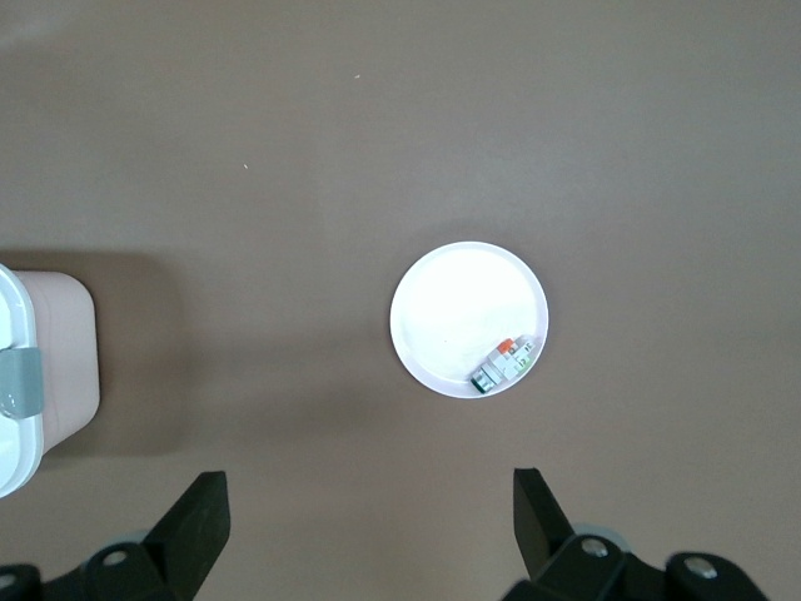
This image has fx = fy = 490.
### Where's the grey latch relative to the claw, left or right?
I'd say left.

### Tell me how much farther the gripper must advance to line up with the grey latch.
The grey latch is 0.274 m ahead.

